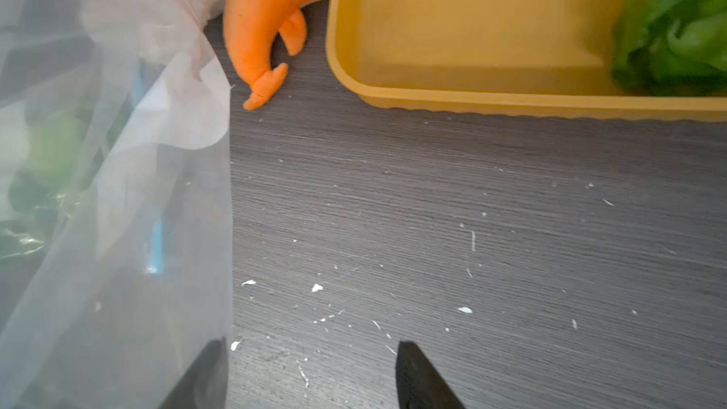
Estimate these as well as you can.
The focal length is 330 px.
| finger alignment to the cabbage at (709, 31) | right by 23.0cm, then up by 7.0cm |
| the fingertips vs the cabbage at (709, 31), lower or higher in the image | lower |
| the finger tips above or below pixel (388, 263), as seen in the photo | below |
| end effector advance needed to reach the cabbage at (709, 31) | 14.8cm |
